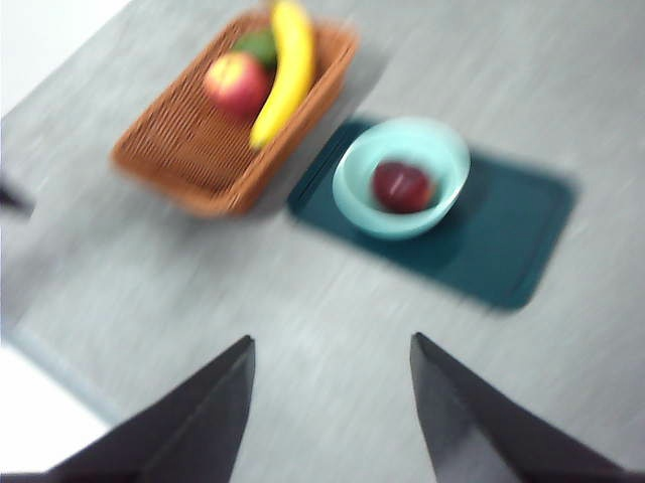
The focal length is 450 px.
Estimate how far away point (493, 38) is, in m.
0.568
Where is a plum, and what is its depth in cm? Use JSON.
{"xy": [401, 186], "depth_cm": 42.0}
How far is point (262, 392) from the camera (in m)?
0.412
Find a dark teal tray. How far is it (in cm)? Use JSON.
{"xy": [489, 251], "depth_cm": 42.8}
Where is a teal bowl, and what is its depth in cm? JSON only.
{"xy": [424, 143], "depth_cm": 45.6}
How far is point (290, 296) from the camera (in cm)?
45.5
